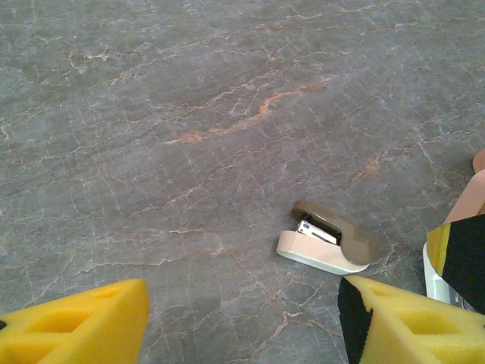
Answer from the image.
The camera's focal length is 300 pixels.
Q1. how far in front of the tool tip is the stapler seen at <323, 242>, along the approach
[cm] A rough figure will do.
A1. 10 centimeters

Q2. Should the hand be moved left or right to match up with the stapler seen at <323, 242>?
A2. right

